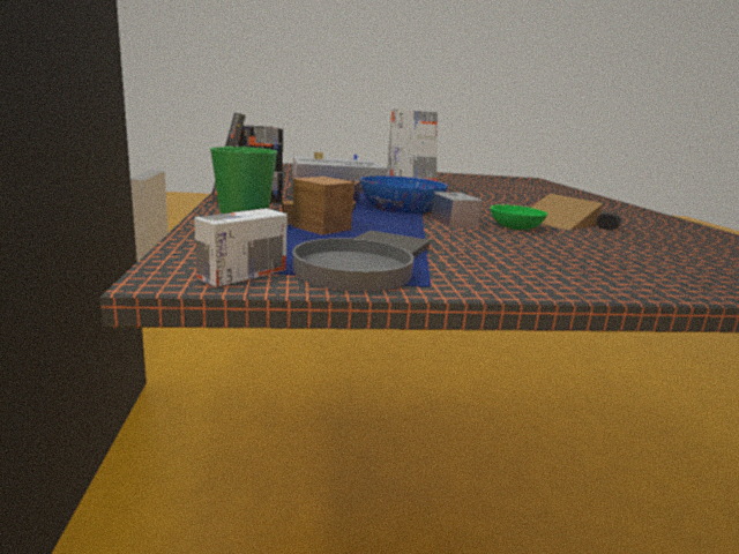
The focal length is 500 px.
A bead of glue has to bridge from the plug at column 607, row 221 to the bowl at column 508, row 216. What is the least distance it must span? 4 inches
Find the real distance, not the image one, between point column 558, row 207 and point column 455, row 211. 9 inches
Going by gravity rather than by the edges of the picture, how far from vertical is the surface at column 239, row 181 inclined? 7°
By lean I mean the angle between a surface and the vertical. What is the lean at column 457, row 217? 0°
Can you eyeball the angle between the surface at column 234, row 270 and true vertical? 0°
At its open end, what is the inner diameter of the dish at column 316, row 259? 4 inches
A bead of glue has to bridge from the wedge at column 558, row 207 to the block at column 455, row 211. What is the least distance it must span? 5 inches
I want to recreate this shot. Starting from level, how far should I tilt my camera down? 18°
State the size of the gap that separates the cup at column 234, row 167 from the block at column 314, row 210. 1 inch
